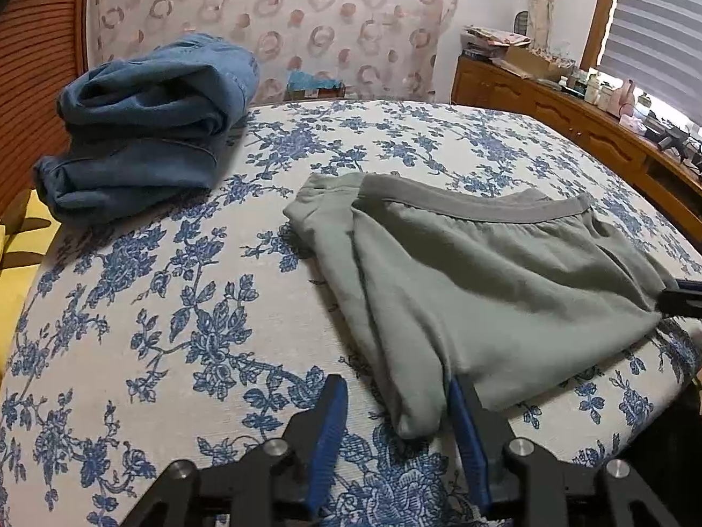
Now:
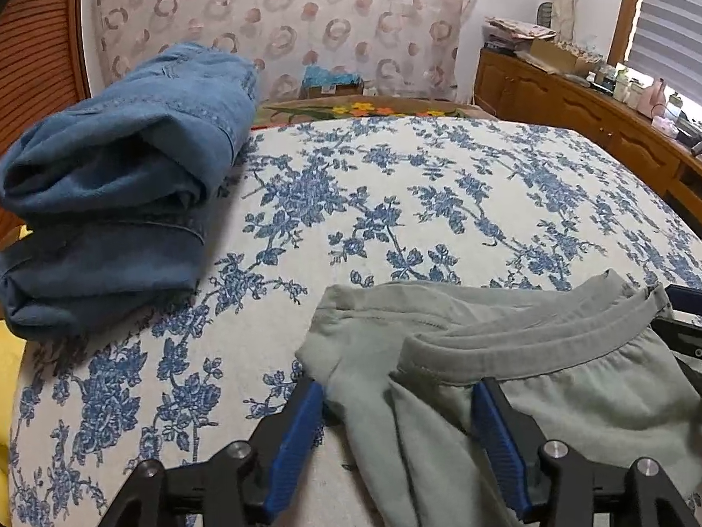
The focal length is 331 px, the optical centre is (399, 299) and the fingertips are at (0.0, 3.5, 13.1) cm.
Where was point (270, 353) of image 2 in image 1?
[264, 222]
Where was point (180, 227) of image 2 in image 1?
[202, 148]
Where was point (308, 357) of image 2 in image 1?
[291, 212]
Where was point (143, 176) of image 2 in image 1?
[185, 104]
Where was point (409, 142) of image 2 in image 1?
[377, 115]
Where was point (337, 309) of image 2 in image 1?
[314, 188]
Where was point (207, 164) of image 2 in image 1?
[229, 102]
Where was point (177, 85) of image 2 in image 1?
[205, 56]
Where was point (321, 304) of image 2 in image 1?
[303, 186]
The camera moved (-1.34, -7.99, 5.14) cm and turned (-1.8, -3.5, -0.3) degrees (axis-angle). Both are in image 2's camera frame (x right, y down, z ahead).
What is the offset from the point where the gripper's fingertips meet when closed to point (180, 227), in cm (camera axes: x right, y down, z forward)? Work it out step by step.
In image 1: (202, 148)
Lens distortion: too large to triangulate
Depth: about 14.8 cm
Right of the camera: about -11.9 cm
Down from the camera: about -3.9 cm
Offset = (right, down, depth) - fingertips = (-11.9, -3.9, 14.8) - (0.0, 3.5, 13.1) = (-11.9, -7.4, 1.7) cm
Is that point where the fingertips would close? no
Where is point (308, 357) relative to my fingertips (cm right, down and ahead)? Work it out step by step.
In image 1: (291, 212)
Lens distortion: small
With the camera's turn undone = (291, 212) rotated by (1.8, 3.5, 0.3) degrees = (313, 202)
Parallax in y = 202 - 357 = -155 px
Pixels from centre = 202 - 299 = -97 px
Depth = (focal length * move down - pixels from centre * move ahead) / parallax = (331 * (-7.99) - (-97) * 5.14) / (-155) = (-2644.69 - (-498.58)) / (-155) = -2146.11 / (-155) = 13.8 cm
Right of the camera = (x - centre x) * depth / focal length = (308 - 399) * 13.8 / 331 = -3.8 cm
Down from the camera = (y - centre y) * depth / focal length = (357 - 299) * 13.8 / 331 = 2.4 cm
Offset = (right, down, depth) - fingertips = (-3.8, 2.4, 13.8) - (0.0, 3.5, 13.1) = (-3.8, -1.1, 0.7) cm
Is that point where the fingertips would close? maybe
